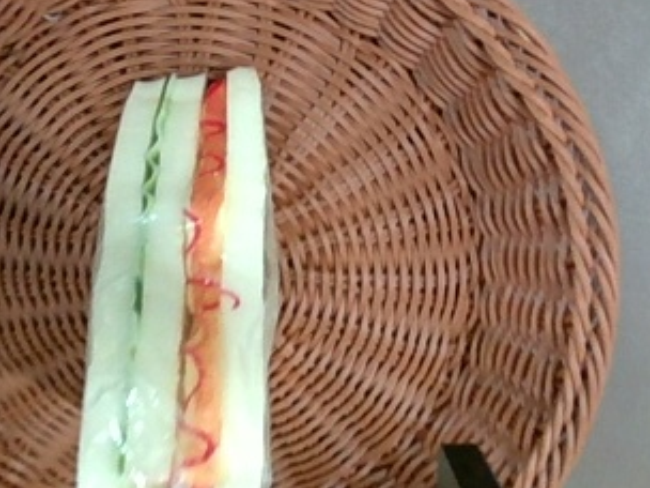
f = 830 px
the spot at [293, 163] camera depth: 0.310 m.
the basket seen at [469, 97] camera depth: 0.288 m.
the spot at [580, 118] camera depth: 0.263 m.
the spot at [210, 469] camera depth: 0.220 m.
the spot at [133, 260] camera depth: 0.245 m.
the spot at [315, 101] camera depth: 0.304 m.
